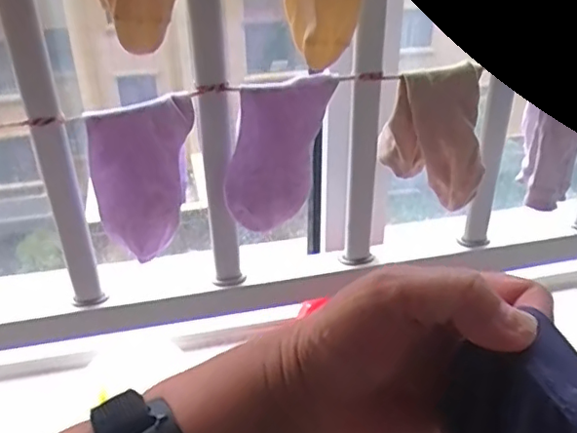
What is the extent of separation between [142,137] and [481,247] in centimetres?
35.0

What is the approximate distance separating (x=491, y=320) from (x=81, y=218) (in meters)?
0.352

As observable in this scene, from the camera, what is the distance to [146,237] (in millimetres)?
483

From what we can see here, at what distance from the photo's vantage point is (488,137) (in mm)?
535

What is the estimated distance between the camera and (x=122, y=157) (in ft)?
1.482

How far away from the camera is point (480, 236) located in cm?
59.7

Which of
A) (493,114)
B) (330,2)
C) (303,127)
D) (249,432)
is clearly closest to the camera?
(249,432)

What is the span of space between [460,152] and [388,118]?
0.223ft

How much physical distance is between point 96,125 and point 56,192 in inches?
2.47

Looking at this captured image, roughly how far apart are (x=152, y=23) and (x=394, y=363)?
0.273 meters

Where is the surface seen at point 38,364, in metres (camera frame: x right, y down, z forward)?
(-0.272, 0.160, 0.646)

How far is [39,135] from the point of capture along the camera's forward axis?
1.435 feet

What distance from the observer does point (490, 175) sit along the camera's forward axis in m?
0.554

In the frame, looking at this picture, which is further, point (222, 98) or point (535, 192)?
point (535, 192)

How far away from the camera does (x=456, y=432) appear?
24.6cm

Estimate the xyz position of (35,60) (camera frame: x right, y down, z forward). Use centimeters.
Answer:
(-17.4, -10.7, 41.0)

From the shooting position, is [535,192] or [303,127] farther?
[535,192]

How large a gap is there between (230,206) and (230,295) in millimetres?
105

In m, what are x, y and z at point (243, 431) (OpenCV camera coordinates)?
(-0.018, 0.085, 0.236)

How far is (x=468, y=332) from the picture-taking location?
220 mm

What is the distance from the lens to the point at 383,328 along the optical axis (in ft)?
0.769

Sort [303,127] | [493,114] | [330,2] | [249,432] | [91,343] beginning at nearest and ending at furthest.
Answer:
1. [249,432]
2. [330,2]
3. [303,127]
4. [493,114]
5. [91,343]

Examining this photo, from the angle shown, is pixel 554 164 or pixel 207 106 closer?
pixel 207 106
